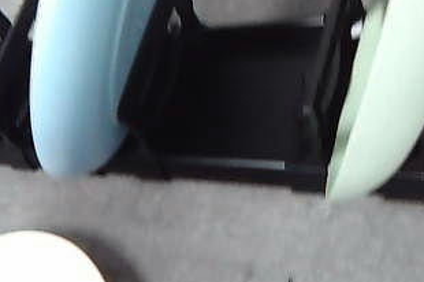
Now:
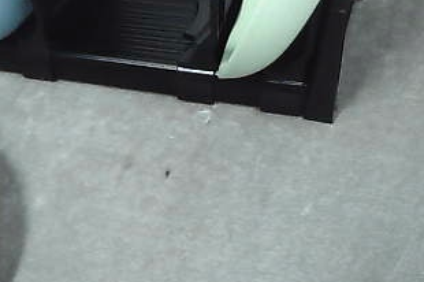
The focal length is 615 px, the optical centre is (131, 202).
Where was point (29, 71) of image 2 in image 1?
[144, 173]
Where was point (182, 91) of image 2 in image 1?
[296, 185]
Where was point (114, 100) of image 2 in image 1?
[228, 198]
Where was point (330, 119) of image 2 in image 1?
out of view
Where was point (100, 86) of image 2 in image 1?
[213, 183]
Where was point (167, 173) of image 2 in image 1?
out of view
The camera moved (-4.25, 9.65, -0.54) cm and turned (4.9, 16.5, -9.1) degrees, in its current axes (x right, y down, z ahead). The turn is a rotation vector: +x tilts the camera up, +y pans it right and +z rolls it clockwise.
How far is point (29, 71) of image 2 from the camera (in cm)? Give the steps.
Match in image 1: (144, 173)
Lens distortion: small
Without the rotation = (144, 173) rotated by (-4.9, -16.5, 9.1) degrees = (-36, 214)
Shift in y = 214 - 71 = 143 px
Pixels from centre = 214 - 202 = 12 px
Depth = (focal length * move down - pixels from centre * move ahead) / shift = (615 * 9.65 - 12 * (-0.54)) / 143 = (5934.75 - (-6.48)) / 143 = 5941.23 / 143 = 41.5 cm
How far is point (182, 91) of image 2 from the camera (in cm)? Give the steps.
Match in image 1: (296, 185)
Lens distortion: small
Without the rotation = (296, 185) rotated by (-4.9, -16.5, 9.1) degrees = (112, 249)
Shift in y = 249 - 91 = 158 px
Pixels from centre = 249 - 202 = 47 px
Depth = (focal length * move down - pixels from centre * move ahead) / shift = (615 * 9.65 - 47 * (-0.54)) / 158 = (5934.75 - (-25.38)) / 158 = 5960.13 / 158 = 37.7 cm
